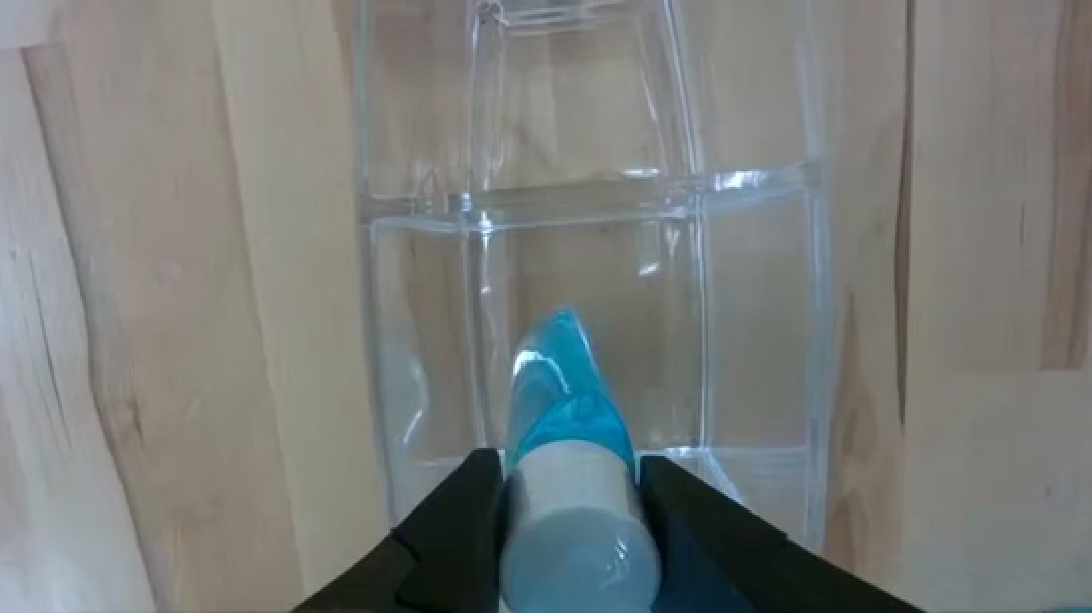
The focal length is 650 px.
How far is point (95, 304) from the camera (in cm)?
19.3
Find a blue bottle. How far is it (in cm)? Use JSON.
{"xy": [568, 527], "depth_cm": 8.5}
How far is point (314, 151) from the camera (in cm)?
17.7
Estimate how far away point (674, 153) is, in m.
0.167
